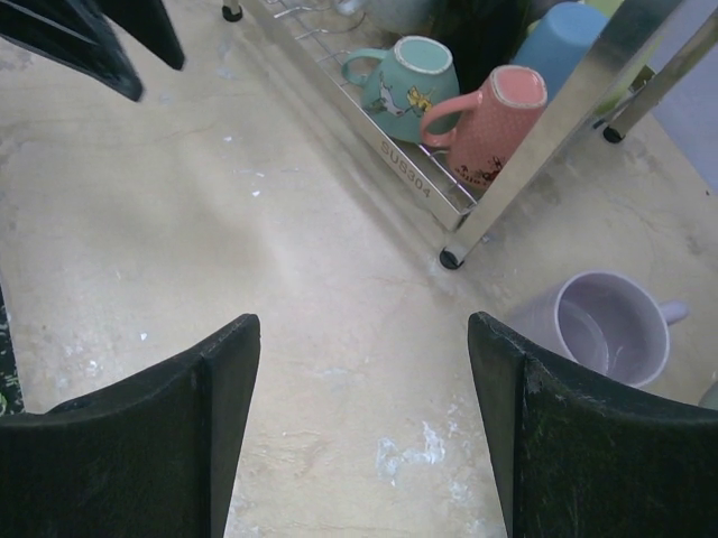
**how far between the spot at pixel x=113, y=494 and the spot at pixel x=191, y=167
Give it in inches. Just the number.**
16.4

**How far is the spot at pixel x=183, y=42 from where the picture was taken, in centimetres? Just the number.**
49.0

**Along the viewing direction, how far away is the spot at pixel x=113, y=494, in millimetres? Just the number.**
65

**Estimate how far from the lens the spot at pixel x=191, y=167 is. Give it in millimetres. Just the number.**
433

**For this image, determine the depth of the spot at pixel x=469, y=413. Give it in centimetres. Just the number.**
37.4

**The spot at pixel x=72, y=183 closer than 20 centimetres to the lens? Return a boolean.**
false

